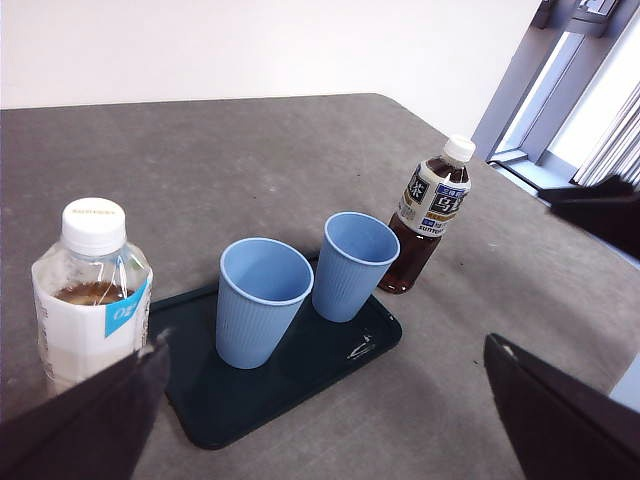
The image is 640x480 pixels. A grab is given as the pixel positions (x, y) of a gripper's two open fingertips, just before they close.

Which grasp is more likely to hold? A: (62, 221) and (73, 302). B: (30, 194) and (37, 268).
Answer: A

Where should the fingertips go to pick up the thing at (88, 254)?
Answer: [[36, 246], [148, 244]]

